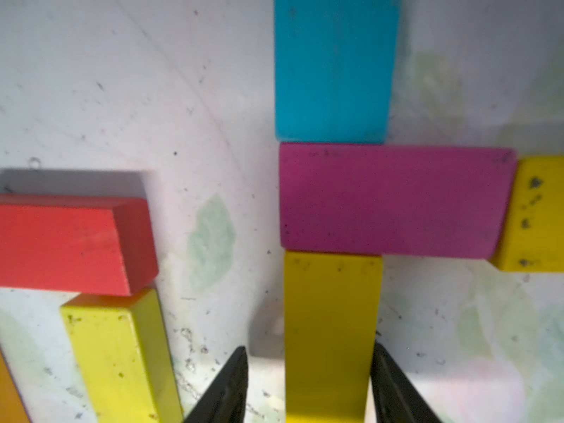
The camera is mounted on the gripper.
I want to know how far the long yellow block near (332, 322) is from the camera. 73 mm
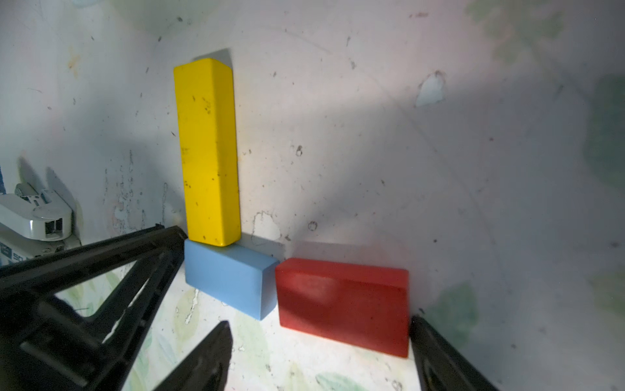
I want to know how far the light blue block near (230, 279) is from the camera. 119 mm
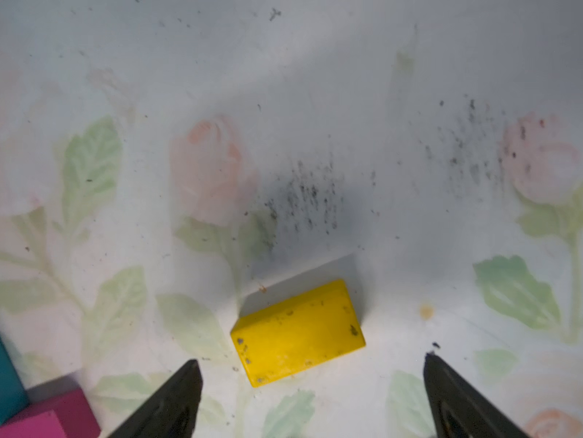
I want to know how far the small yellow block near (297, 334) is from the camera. 115 mm
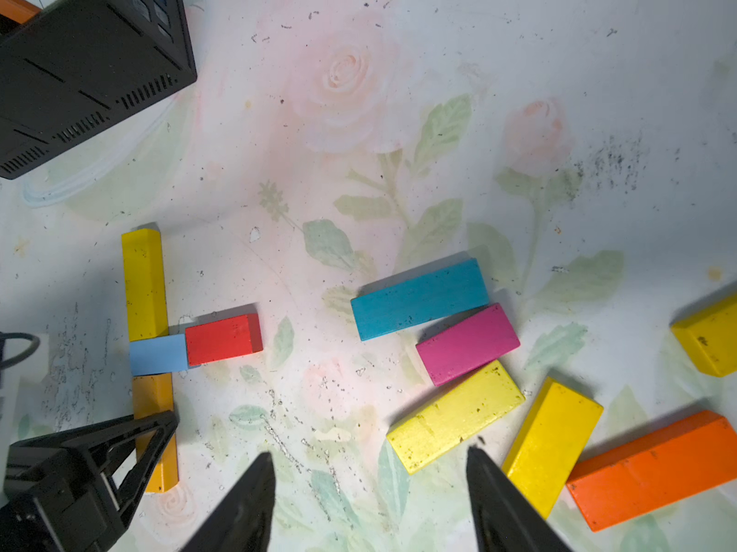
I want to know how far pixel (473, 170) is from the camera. 221 mm
